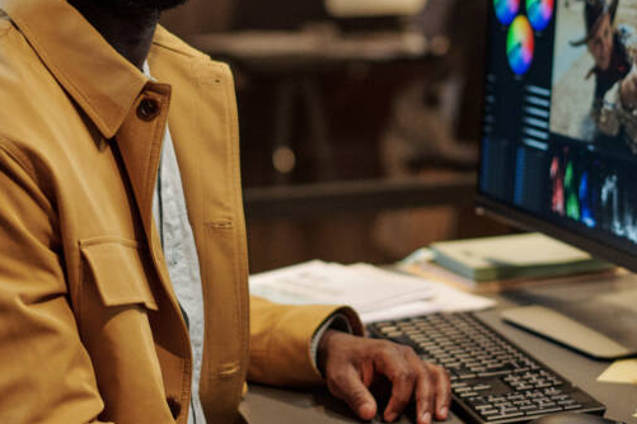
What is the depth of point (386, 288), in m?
1.952
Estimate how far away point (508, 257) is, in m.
2.020
